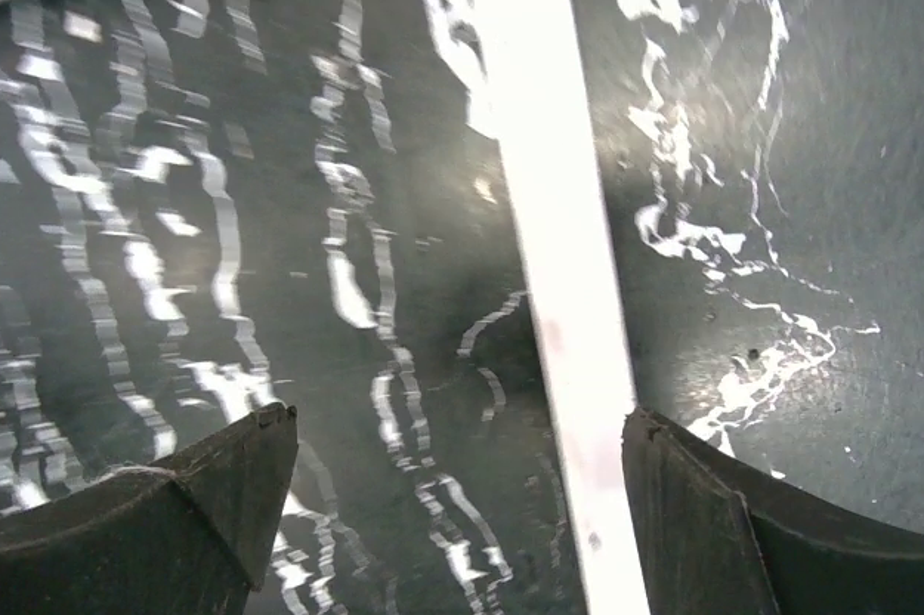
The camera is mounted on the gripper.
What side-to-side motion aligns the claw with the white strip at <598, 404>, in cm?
4.4 centimetres right
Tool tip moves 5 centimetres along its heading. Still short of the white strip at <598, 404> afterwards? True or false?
False
